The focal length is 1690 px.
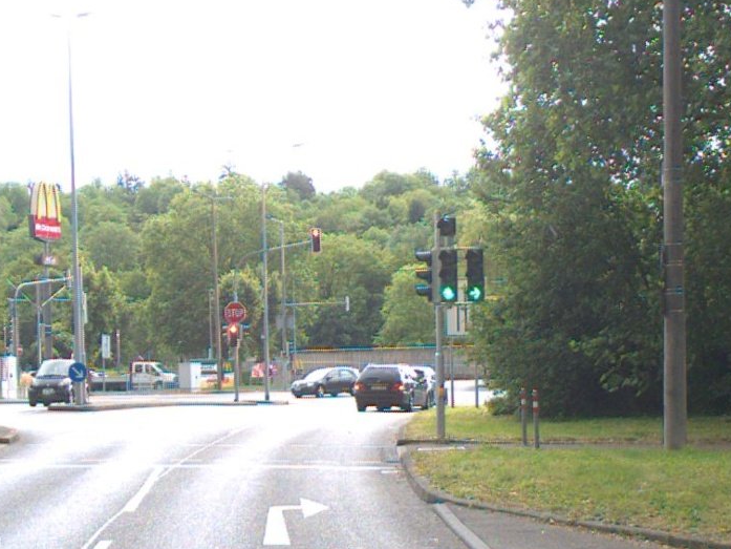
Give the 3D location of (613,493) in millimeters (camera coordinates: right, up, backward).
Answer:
(2501, -2115, -17136)

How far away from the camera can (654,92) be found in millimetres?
29298

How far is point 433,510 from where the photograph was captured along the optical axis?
18.5 metres

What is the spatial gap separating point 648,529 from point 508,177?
2489 centimetres

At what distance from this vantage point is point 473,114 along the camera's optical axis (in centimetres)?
3955

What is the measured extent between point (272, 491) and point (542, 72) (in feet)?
36.3

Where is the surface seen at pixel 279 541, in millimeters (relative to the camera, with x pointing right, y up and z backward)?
(-790, -2344, -15508)

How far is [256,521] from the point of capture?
17310mm

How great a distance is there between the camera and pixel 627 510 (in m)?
16.1

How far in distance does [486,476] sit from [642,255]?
64.2 ft

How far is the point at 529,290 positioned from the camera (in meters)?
41.2

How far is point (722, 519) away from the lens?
15139mm

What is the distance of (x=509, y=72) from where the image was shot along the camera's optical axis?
1407 inches

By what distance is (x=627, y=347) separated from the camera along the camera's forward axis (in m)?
39.4

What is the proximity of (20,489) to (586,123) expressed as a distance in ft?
43.4

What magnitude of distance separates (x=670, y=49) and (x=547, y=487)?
1065cm

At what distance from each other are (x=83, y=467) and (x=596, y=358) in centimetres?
1646

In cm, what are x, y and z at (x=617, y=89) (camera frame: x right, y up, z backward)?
(453, 315, -3104)
